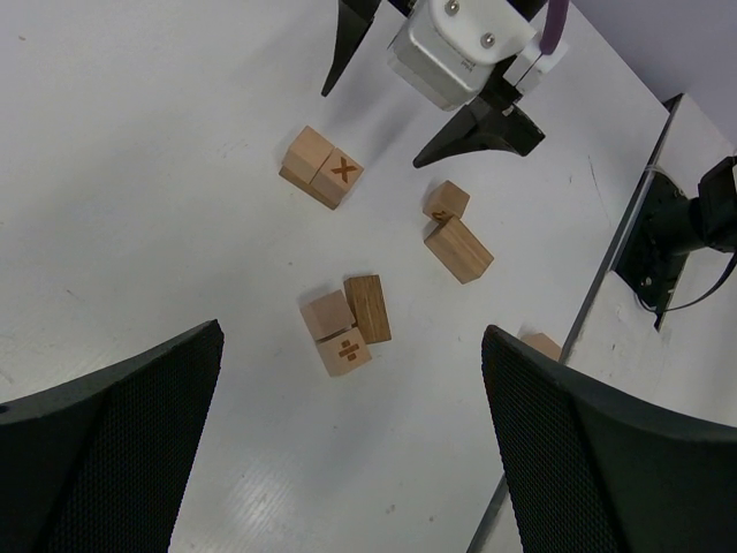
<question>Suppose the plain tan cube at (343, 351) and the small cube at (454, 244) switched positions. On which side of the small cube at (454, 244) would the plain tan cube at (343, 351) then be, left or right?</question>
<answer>right</answer>
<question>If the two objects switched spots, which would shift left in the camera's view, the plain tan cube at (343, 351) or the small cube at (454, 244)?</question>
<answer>the small cube</answer>
